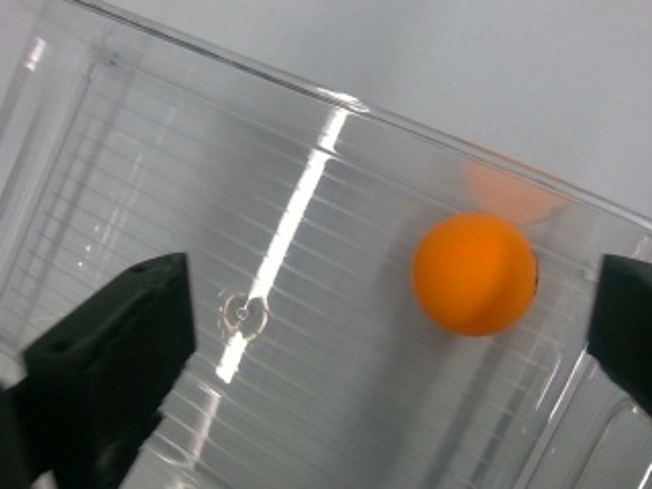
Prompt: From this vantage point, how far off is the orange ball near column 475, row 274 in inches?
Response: About 5.1 inches.

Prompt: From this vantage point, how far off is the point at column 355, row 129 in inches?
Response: About 7.3 inches.

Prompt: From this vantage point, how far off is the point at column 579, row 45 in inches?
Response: About 6.4 inches.

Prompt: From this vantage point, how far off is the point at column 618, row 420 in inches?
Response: About 6.2 inches.

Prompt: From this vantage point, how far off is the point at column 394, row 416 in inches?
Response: About 6.9 inches.

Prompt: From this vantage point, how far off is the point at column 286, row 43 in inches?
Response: About 7.7 inches.

